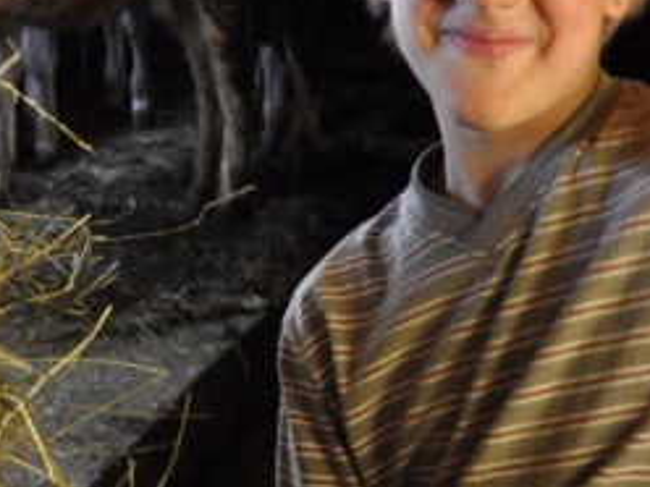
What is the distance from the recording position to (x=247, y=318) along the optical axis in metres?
4.38

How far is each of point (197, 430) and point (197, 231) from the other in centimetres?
140

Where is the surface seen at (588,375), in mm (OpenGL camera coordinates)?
(173, -88, -1310)

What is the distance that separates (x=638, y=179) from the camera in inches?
52.4

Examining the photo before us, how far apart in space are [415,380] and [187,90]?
244 inches

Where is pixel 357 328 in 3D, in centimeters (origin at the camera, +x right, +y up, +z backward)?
(2, -6, -142)

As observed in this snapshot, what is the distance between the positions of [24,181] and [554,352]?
15.5ft

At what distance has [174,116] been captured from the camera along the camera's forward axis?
7.11m

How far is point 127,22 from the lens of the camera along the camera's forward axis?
22.5 ft

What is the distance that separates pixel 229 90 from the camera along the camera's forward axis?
18.8ft

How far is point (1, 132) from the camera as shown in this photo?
5.46m

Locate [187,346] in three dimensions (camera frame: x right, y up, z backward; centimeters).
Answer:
(-30, -22, -416)

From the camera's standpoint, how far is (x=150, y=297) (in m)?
4.56

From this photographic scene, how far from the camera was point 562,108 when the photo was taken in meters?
1.41

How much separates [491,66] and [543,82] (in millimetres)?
44

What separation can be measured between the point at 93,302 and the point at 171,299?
19cm
